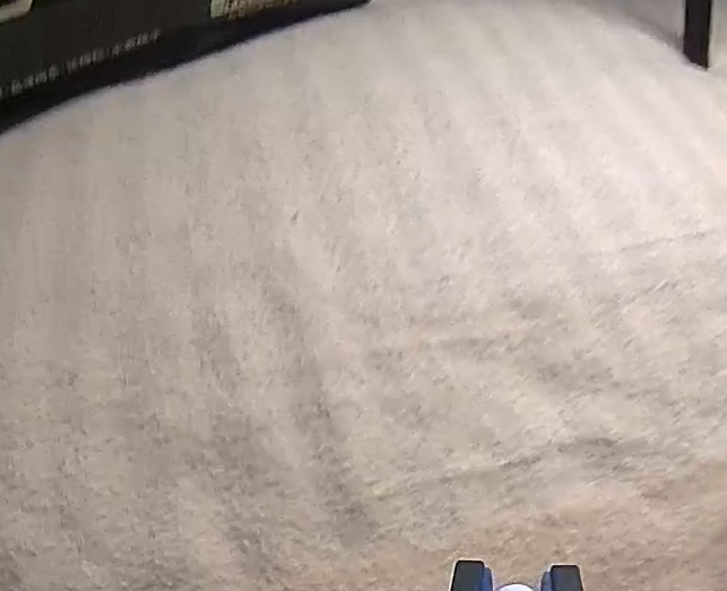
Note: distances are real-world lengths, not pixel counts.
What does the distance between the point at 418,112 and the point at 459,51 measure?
50 mm

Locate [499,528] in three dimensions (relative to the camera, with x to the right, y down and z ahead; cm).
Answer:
(3.0, 5.2, 14.8)

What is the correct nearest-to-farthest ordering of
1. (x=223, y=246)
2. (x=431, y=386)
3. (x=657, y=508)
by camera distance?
(x=657, y=508)
(x=431, y=386)
(x=223, y=246)

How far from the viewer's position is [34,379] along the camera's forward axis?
0.176 meters

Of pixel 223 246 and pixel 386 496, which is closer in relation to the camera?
pixel 386 496

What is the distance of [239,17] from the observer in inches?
10.75

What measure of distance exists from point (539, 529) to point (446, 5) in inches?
9.58

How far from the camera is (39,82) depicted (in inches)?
9.73

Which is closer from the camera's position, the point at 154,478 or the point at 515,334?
the point at 154,478

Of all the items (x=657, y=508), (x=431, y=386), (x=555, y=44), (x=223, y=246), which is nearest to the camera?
(x=657, y=508)

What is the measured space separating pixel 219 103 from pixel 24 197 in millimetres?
78

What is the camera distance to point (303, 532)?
0.149m

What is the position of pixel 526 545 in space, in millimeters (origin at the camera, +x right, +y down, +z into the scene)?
(35, 55, 145)

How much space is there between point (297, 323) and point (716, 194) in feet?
0.494

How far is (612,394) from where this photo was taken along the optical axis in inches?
6.70

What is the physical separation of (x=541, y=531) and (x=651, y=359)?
6.1cm

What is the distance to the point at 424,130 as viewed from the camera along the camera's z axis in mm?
238

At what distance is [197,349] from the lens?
0.180 m

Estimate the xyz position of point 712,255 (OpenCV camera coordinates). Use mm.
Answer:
(109, -16, 203)

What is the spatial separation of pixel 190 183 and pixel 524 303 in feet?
0.370

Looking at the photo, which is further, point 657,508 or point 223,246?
point 223,246

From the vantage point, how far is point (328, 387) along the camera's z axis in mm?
172

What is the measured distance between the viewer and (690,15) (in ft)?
0.937
